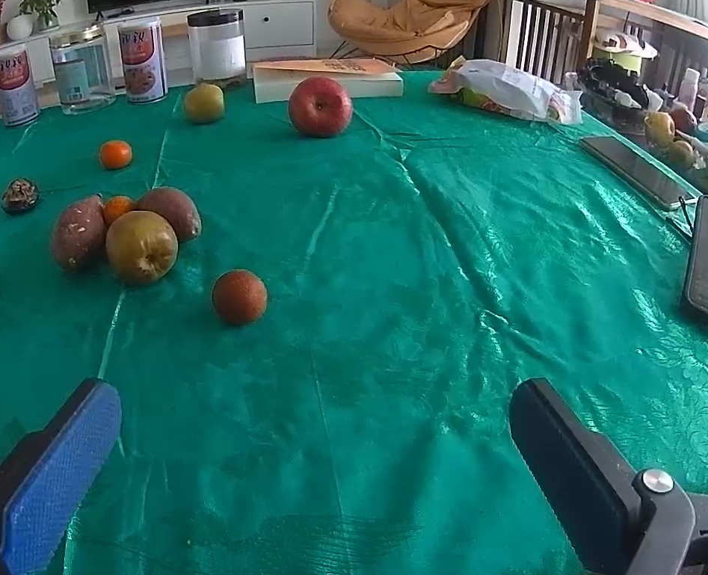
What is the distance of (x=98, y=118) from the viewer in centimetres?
53.3

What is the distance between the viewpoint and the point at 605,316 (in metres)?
0.286

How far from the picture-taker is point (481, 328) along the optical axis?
0.906 ft

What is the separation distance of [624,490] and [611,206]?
411mm

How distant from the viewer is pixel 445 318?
0.281 m

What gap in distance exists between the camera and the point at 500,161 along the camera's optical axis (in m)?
0.462

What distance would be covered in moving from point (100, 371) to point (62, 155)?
13.98 inches

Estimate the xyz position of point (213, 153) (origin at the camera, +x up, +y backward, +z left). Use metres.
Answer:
(0.138, -0.447, 0.145)

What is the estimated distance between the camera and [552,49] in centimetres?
187.9

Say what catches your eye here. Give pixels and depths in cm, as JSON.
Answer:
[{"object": "flat box", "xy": [380, 87], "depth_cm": 59.6}, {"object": "small reddish-brown fruit", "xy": [239, 297], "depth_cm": 25.7}, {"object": "pear", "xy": [142, 247], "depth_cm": 26.7}]

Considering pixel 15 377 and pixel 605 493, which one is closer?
pixel 605 493

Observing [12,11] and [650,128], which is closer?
[650,128]

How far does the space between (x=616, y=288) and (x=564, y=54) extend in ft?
6.595

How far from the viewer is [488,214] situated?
37.6 centimetres

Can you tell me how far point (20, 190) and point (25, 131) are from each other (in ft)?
0.843

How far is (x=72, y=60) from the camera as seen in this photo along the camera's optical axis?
1.648 ft

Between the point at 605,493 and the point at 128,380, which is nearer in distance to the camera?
the point at 605,493

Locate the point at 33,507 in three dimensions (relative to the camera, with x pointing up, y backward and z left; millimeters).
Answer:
(-41, -61, 56)
